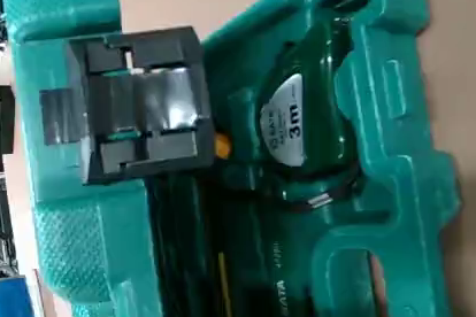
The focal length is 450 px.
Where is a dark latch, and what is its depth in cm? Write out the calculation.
Position in the image: (140, 103)
Edges: (43, 118), (207, 93)
Apparent size = √((207 - 43)² + (118 - 93)²) = 166 px
Physical size ≈ 5.0 cm
Distance = focal length · physical size / apparent size = 450 · 5.0 / 166 = 13.6 cm
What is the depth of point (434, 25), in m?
0.186
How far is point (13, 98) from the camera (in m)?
1.057
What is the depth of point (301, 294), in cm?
23.0
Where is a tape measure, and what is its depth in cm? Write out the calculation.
Position in the image: (298, 130)
Edges: (302, 39), (308, 179)
Apparent size = √((308 - 302)² + (179 - 39)²) = 140 px
Physical size ≈ 6.5 cm
Distance = focal length · physical size / apparent size = 450 · 6.5 / 140 = 20.9 cm
